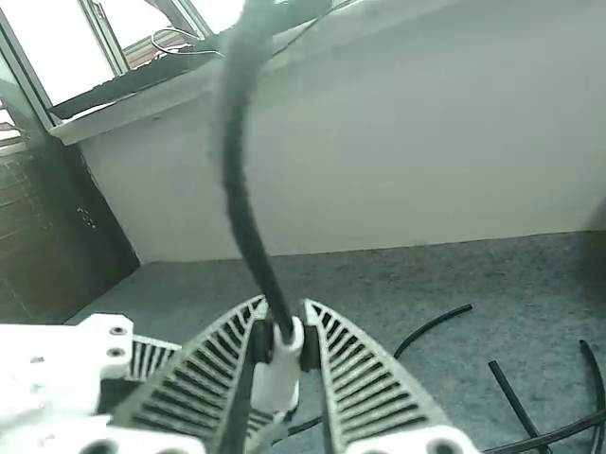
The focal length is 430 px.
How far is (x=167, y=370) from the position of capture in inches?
3.42

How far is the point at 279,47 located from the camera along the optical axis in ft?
1.403

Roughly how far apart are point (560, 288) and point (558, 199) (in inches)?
3.93

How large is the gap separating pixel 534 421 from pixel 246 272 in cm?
41.3

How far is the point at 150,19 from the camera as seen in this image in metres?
0.733

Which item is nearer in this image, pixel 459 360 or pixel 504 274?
pixel 459 360

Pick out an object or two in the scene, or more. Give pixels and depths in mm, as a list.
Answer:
- white two-prong plug (278, 372): 118 mm

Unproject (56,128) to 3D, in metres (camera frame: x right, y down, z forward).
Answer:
(-0.364, -0.141, 0.605)

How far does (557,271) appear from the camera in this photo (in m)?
0.378

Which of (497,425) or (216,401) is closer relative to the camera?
(216,401)

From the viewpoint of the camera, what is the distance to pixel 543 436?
0.243m

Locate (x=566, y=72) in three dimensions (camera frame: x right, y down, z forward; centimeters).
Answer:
(21.2, -13.0, 35.9)

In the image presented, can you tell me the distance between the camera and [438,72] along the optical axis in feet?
1.318

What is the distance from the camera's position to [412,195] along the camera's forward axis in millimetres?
477

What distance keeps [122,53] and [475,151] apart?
2.114ft

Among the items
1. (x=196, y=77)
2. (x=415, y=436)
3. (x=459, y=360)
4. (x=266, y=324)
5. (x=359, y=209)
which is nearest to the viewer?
(x=415, y=436)

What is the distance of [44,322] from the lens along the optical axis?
25.27 inches

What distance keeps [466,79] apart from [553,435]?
0.297 metres
